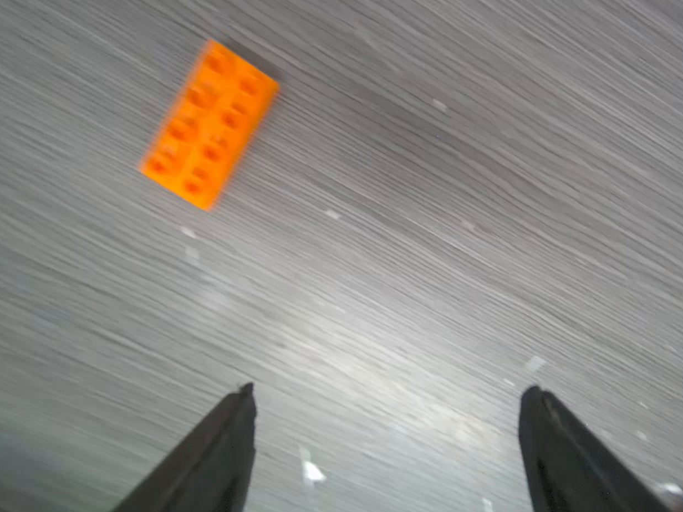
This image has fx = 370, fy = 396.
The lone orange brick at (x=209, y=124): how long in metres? 0.063
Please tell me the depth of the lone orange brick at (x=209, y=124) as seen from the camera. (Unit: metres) 0.162
